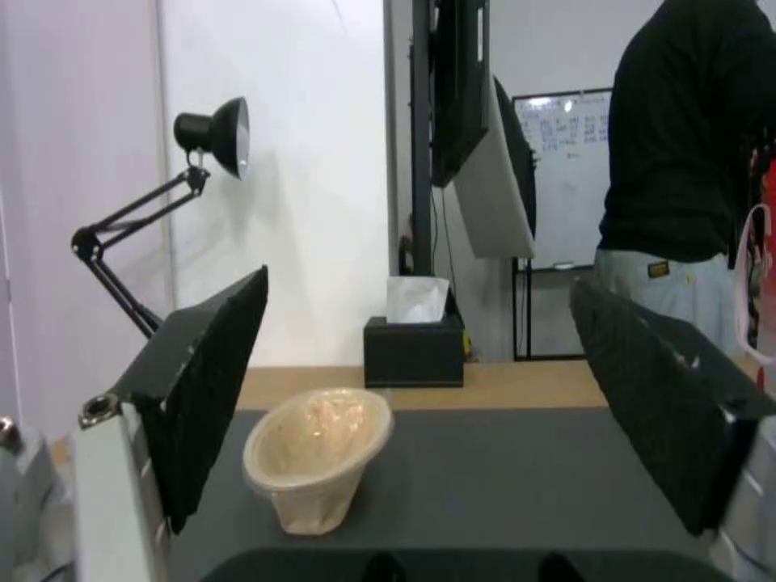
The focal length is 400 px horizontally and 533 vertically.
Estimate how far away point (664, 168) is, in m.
1.09
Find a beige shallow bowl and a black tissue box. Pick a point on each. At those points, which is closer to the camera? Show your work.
Beige shallow bowl: pixel (308, 451), depth ≈ 48.8 cm
Black tissue box: pixel (405, 354), depth ≈ 78.1 cm
Comparison: 48.8 < 78.1
Closer to the camera: beige shallow bowl
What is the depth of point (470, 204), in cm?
205.3
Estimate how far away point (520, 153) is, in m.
1.89
